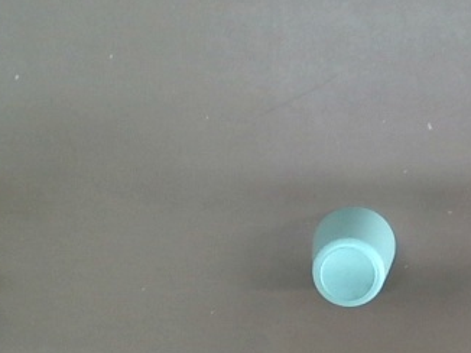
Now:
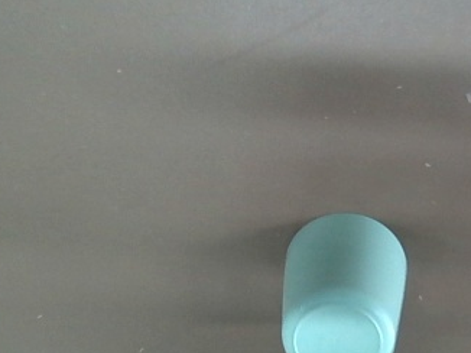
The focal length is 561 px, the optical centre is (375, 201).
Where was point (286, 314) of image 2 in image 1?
[315, 259]
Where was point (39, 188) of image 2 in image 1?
[150, 196]
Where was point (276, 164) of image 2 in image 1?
[306, 174]
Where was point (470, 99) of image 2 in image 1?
[430, 127]
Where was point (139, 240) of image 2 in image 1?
[214, 230]
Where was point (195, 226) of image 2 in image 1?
[252, 219]
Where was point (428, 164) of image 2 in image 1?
[405, 170]
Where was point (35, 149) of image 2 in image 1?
[150, 170]
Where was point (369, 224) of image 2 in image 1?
[368, 213]
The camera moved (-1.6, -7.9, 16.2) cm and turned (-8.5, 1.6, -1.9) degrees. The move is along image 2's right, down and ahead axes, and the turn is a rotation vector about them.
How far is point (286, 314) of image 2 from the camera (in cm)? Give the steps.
Same point in image 1: (315, 259)
Lens distortion: small
With the camera's turn undone = (315, 259) rotated by (8.5, -1.6, 1.9) degrees = (299, 173)
Disparity in y = 173 - 314 = -141 px
Pixels from centre = 173 - 201 = -28 px
Depth = (focal length * move down - pixels from centre * move ahead) / disparity = (561 * (-7.9) - (-28) * 16.2) / (-141) = (-4431.9 - (-453.6)) / (-141) = -3978.3 / (-141) = 28.2 cm
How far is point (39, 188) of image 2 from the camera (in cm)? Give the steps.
Same point in image 1: (150, 196)
Lens distortion: small
With the camera's turn undone = (150, 196) rotated by (8.5, -1.6, 1.9) degrees = (130, 104)
Disparity in x = 130 - 39 = 91 px
Pixels from centre = 130 - 375 = -245 px
Depth = (focal length * move right - pixels from centre * move ahead) / disparity = (561 * (-1.6) - (-245) * 16.2) / 91 = (-897.6 - (-3969)) / 91 = 3071.4 / 91 = 33.8 cm
